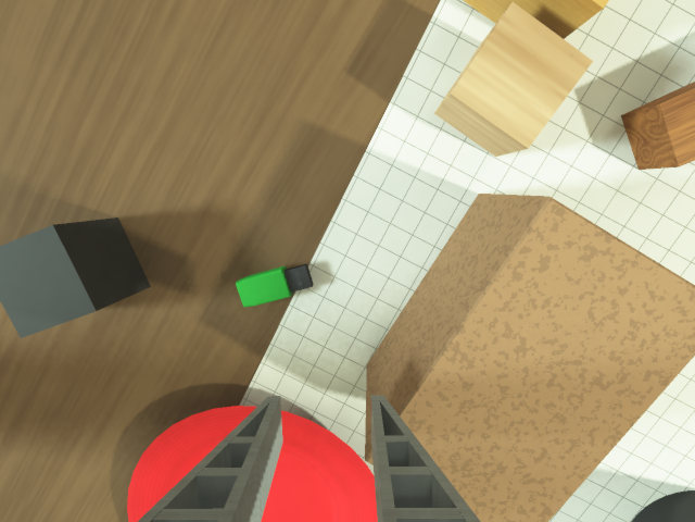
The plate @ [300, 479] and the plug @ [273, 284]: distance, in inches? 4.8
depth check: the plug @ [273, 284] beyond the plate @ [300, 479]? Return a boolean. false
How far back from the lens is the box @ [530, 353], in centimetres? 11.7
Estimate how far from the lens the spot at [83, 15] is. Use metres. 0.175
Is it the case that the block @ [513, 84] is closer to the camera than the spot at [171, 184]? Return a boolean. true
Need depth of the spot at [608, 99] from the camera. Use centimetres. 16.7
